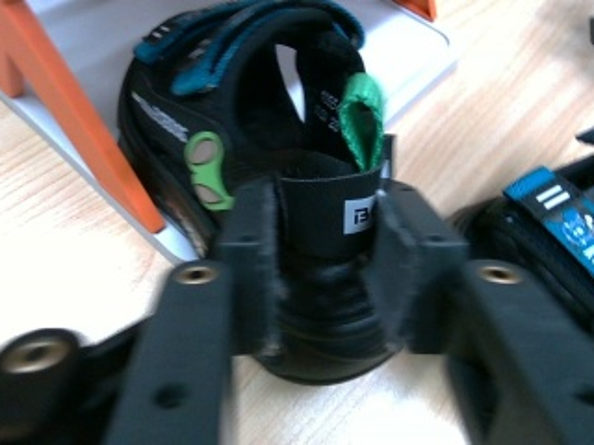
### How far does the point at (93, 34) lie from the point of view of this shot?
around 240 millimeters

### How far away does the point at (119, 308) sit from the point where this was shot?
around 163 millimeters

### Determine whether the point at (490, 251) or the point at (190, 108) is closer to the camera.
the point at (190, 108)

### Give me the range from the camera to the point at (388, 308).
around 93 millimeters

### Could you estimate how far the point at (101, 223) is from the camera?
around 181 millimeters

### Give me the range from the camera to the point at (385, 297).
around 96 millimeters

